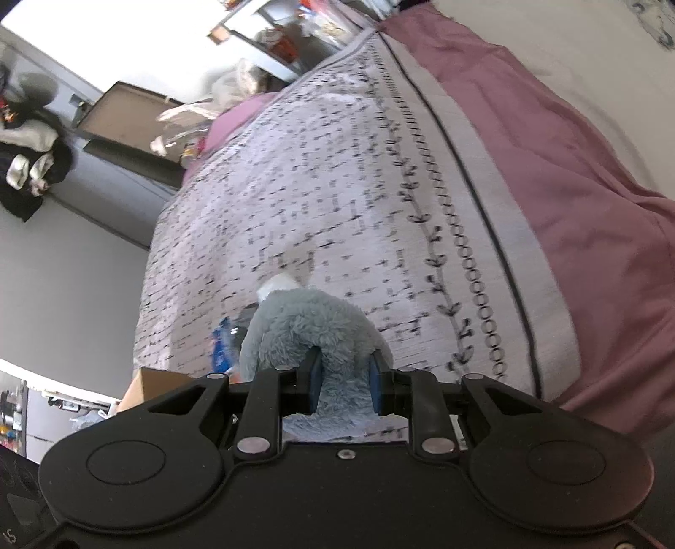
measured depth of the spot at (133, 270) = 1489 mm
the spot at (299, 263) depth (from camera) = 340 mm
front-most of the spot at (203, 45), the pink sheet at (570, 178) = the pink sheet at (570, 178)
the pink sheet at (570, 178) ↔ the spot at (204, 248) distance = 542 mm
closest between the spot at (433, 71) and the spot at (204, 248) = the spot at (433, 71)
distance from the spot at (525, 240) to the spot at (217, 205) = 520 mm
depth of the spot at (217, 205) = 549 mm
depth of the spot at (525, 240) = 215 mm
